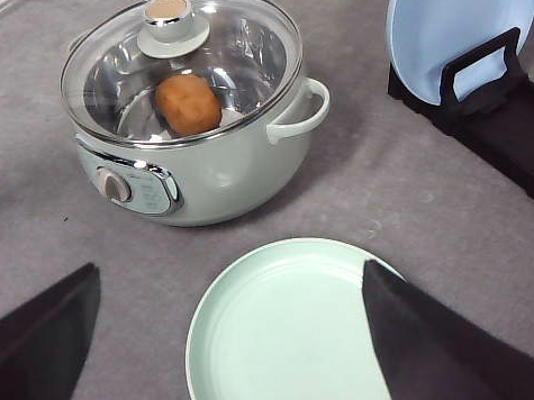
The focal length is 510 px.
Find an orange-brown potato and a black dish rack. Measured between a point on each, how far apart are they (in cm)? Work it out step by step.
Orange-brown potato: pixel (188, 102), depth ≈ 51.6 cm
Black dish rack: pixel (515, 124), depth ≈ 54.5 cm
Gap in the image plane ≈ 34.7 cm
Depth gap = 54.5 − 51.6 = 2.9 cm
Straight-line distance = √(gap in the image plane² + depth gap²) = √(34.7² + 2.9²) = 34.8 cm
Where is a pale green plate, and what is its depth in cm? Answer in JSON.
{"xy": [280, 352], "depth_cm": 42.2}
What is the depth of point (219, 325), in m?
0.443
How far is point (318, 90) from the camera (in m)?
0.470
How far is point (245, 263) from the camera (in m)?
0.467
